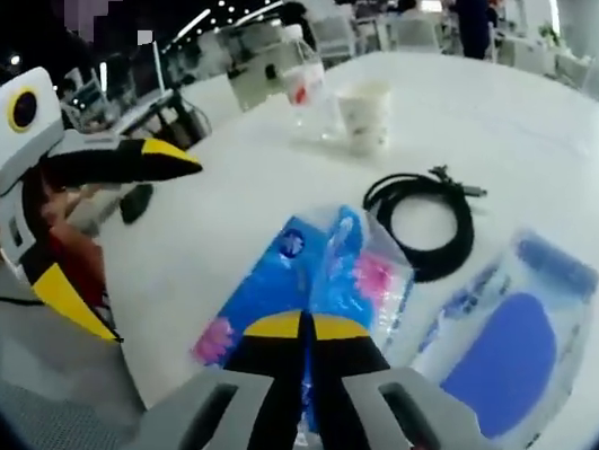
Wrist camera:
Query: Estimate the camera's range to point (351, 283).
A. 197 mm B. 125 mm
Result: B
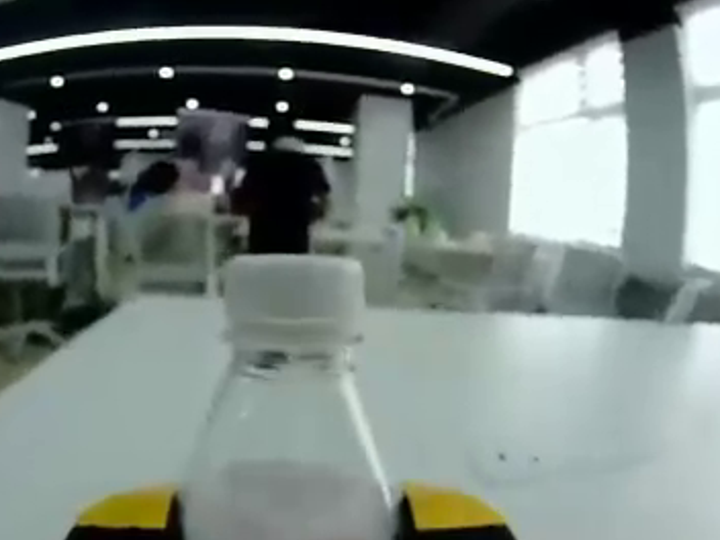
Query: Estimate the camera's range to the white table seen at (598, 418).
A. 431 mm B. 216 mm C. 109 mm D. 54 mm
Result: A
